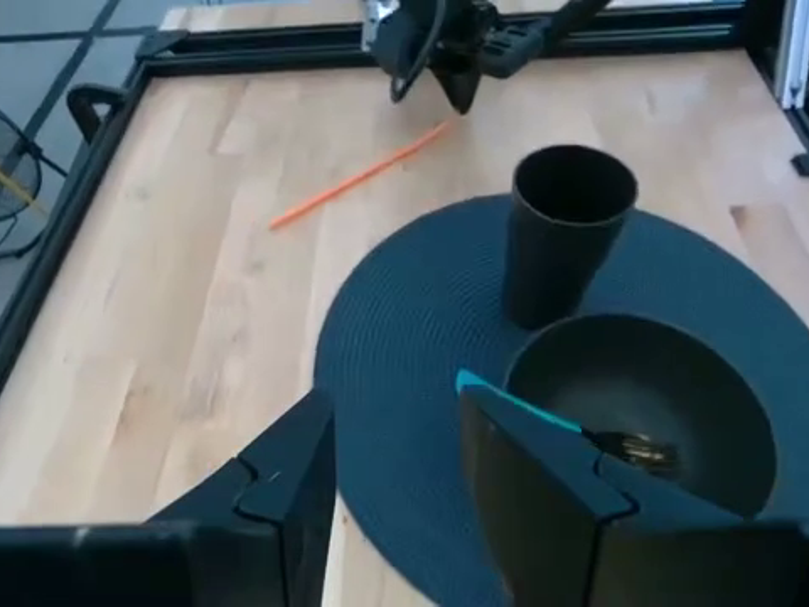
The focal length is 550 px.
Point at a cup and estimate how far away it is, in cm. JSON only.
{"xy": [572, 184], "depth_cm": 38.3}
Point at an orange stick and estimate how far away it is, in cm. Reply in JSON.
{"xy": [433, 134], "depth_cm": 59.4}
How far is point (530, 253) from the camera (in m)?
0.368
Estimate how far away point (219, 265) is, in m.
0.519
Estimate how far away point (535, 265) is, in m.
0.373
